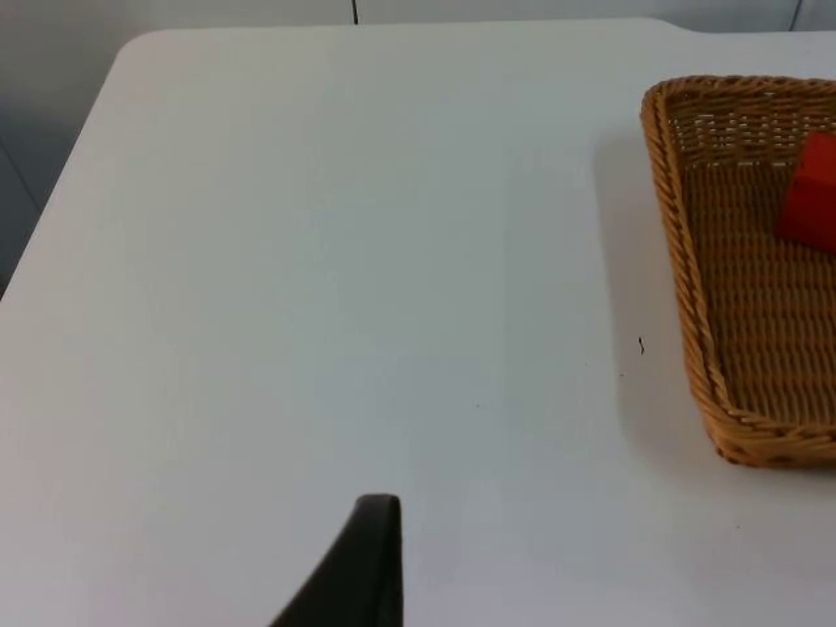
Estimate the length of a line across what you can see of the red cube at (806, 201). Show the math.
Real size: about 6.4 cm
Edge pixels: (806, 143), (806, 243)
Size in pixels = 243 - 143 = 100 px
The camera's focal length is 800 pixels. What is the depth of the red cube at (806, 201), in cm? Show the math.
Depth = focal length * real size / size in pixels = 800 * 6.4 / 100 = 51.2 cm
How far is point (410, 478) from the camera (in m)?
0.453
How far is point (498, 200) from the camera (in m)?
0.598
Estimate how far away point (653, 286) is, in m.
0.534
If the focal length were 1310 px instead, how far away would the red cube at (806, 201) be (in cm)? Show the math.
Depth = focal length * real size / size in pixels = 1310 * 6.4 / 100 = 83.8 cm
